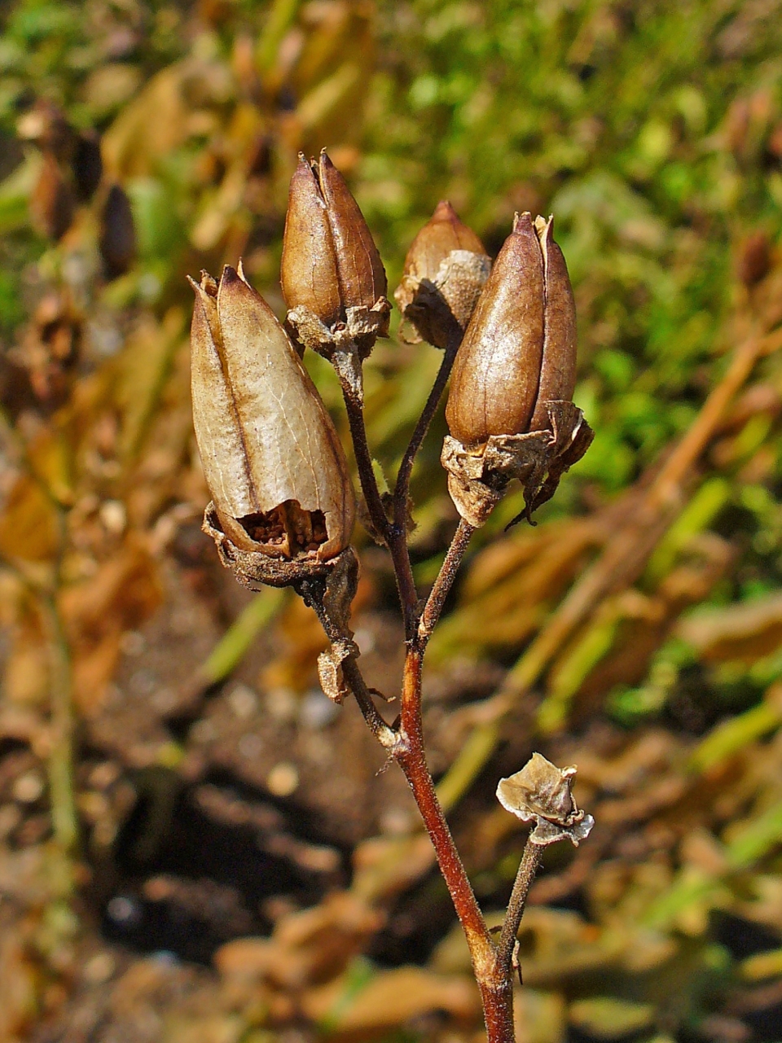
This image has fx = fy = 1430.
**Question:** What's the end-to-end length of the brown pod at <263, 430>? Reply in plain English.
**Answer:** Probably 2.2 cm.

**Question:** how wide would u say the brown pod at <263, 430> is
Reply in plain English.
**Answer:** Approximately 0.9 cm.

**Question:** Tell me if the dried seed pod at <516, 381> is wider than 2 cm. Answer yes or no.
**Answer:** no

**Question:** Can you tell how far the dried plant debris at <545, 802> is from the camera? Reply in plain English.
**Answer:** Its depth is about 10.5 cm.

**Question:** will need to grip the dried pod cluster at <343, 326>, how wide is it
Reply in plain English.
**Answer:** Around 2.9 cm, I'd say.

